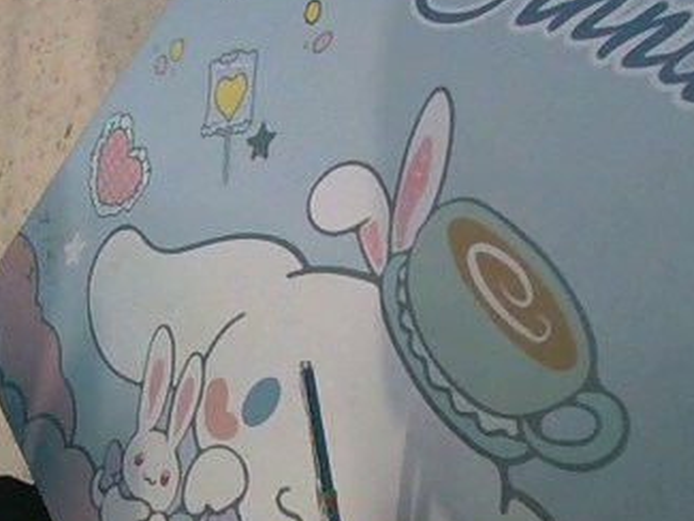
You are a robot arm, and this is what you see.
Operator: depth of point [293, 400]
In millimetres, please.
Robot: 115
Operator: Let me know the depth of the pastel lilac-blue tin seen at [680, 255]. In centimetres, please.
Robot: 8.8
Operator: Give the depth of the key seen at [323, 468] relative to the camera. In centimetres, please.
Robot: 10.6
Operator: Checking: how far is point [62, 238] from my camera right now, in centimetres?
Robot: 15.5
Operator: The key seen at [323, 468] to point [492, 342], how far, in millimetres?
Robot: 27
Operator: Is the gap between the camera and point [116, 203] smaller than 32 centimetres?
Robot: yes
